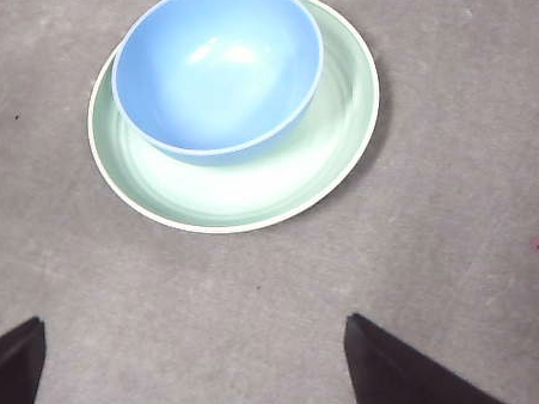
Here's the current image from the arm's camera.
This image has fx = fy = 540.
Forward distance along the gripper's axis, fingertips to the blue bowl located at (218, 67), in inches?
12.5 inches
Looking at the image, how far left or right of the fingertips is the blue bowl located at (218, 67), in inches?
0.7 inches to the right
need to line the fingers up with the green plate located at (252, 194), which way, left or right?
right
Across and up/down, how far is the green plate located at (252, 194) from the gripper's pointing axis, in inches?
1.5 inches to the right / 2.0 inches down
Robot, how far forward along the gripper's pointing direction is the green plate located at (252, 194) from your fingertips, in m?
0.233 metres
